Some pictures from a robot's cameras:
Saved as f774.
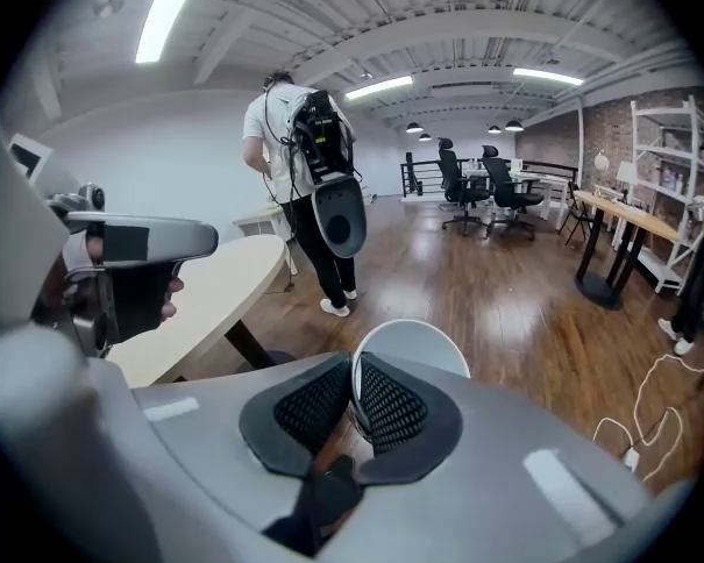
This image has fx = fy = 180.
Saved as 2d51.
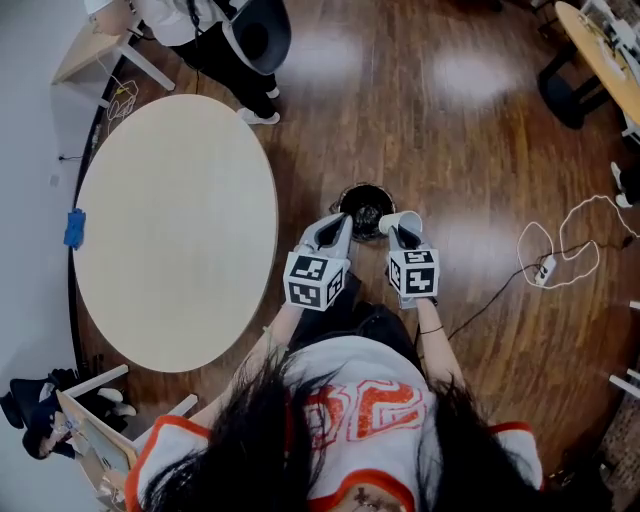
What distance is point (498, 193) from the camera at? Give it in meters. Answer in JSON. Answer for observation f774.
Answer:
{"result_m": 1.44}
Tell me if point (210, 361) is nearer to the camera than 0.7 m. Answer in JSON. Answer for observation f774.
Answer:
{"result": false}
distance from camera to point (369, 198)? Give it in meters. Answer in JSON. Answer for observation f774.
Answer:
{"result_m": 4.08}
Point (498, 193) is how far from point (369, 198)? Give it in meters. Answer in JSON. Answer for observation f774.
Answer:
{"result_m": 3.11}
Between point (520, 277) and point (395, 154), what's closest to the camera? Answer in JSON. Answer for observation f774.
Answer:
{"result": "point (520, 277)"}
